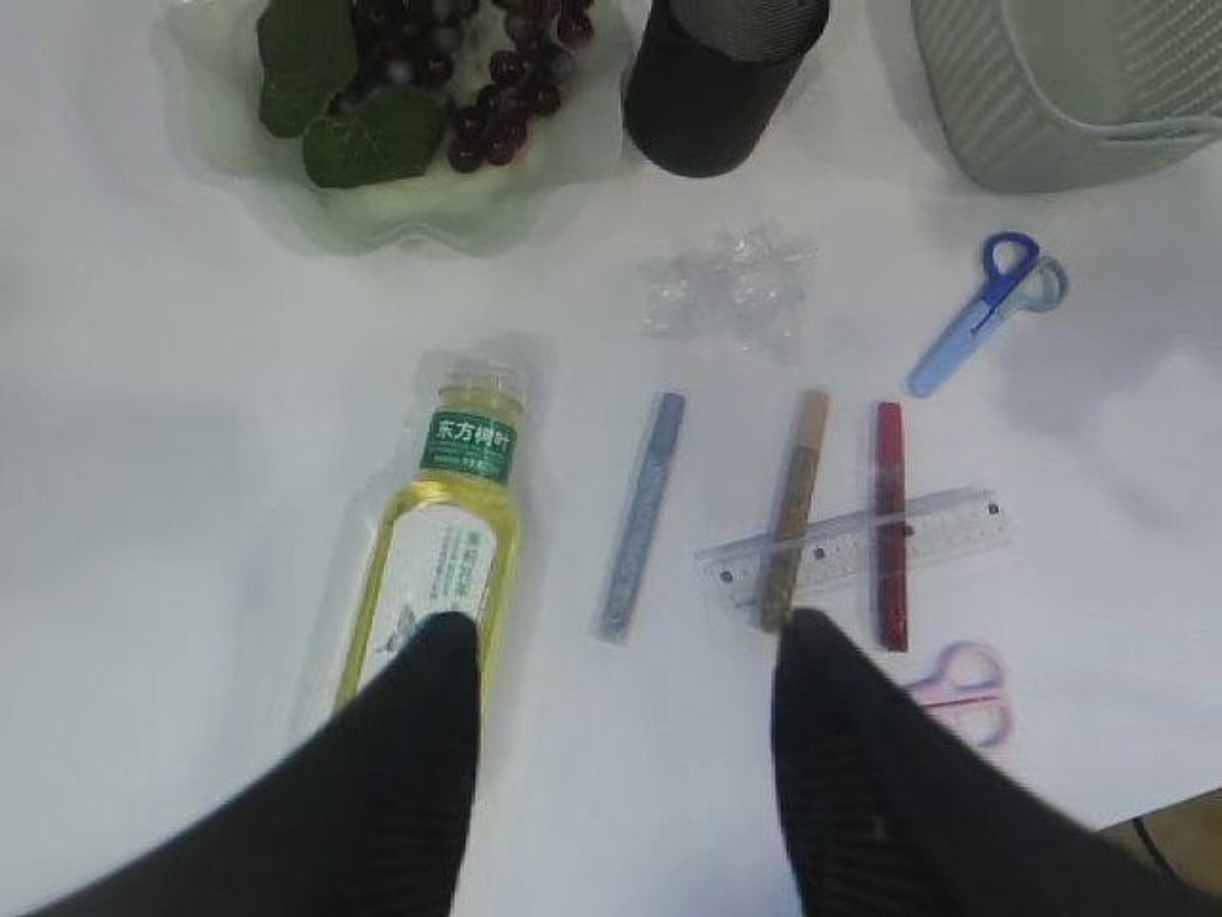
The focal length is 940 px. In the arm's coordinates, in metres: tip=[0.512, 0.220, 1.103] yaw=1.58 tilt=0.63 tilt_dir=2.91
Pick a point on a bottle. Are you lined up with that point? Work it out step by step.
Bottle: pixel (434, 566)
Where the gripper would land if lowered vertically: (497, 664)
Gap right in the image ≈ -0.031 m
Gap up in the image ≈ 0.039 m
Image right, in the arm's axes = (cos(yaw), sin(yaw)) = (cos(1.58), sin(1.58)) = (-0.009, 1.000)
Image up, in the arm's axes = (-sin(yaw), cos(yaw)) = (-1.000, -0.009)
Move = gap right * image right + gap up * image up = -0.031 * (-0.009, 1.000) + 0.039 * (-1.000, -0.009) = (-0.039, -0.031) m
Target = tip + move = (0.512, 0.220) + (-0.039, -0.031) = (0.473, 0.189) m
Distance to move = sqrt((-0.039)^2 + (-0.031)^2) = 0.050 m
Lined up (within 0.02 m)? 0.050 >= 0.02, so no
